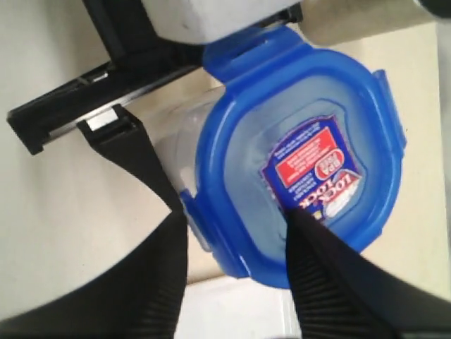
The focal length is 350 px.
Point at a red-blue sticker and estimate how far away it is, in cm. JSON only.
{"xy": [311, 173], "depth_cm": 11.8}
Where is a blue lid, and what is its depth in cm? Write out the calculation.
Pixel: (303, 131)
Endpoints: (275, 286), (313, 49)
Apparent size = √((313 - 275)² + (286 - 49)²) = 240 px
True size ≈ 7.9 cm
Distance = focal length · true size / apparent size = 350 · 7.9 / 240 = 11.5 cm
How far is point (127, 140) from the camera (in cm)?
14.7
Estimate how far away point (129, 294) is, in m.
0.066
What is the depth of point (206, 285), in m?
0.287
